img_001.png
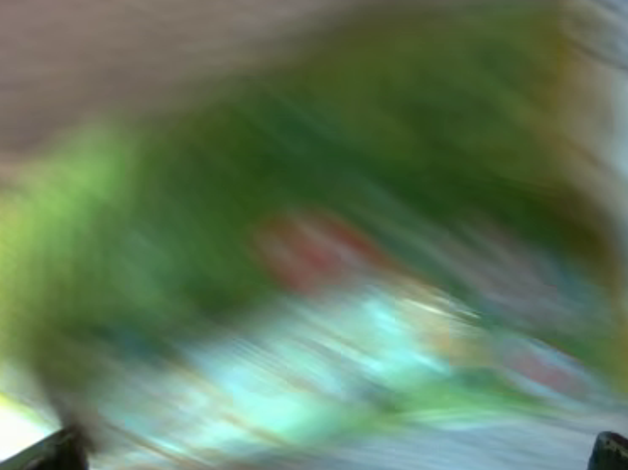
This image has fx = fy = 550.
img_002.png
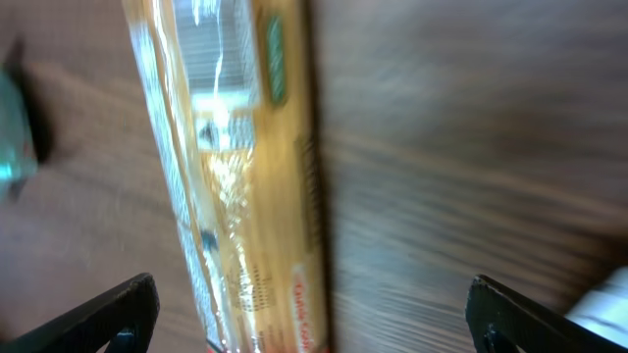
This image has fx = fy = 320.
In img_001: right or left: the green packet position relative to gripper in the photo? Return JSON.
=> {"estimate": "right"}
